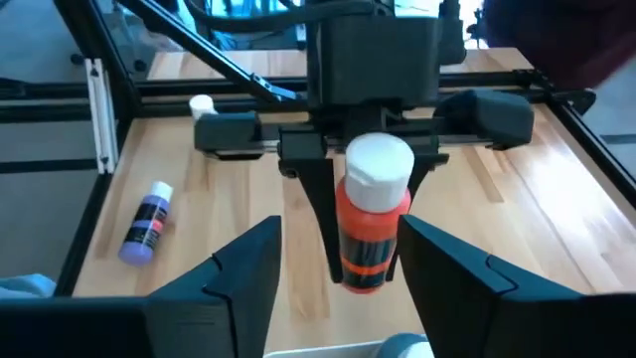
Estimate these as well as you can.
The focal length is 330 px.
The arm must reach the purple bottle @ (135, 252), starting from the orange paint bottle @ (372, 190); which direction across the image is that, right or left?
Answer:
left
For the purple bottle @ (135, 252) to have a larger x coordinate than the orange paint bottle @ (372, 190), which way must the x-axis increase across the image: right or left?
Answer:
left
In a depth map coloured red for near and blue for far, would the purple bottle @ (135, 252) be redder than the orange paint bottle @ (372, 190)?
Answer:
no
Would the purple bottle @ (135, 252) take up more of the picture if it were relocated to the orange paint bottle @ (372, 190)'s position?
Answer:
yes
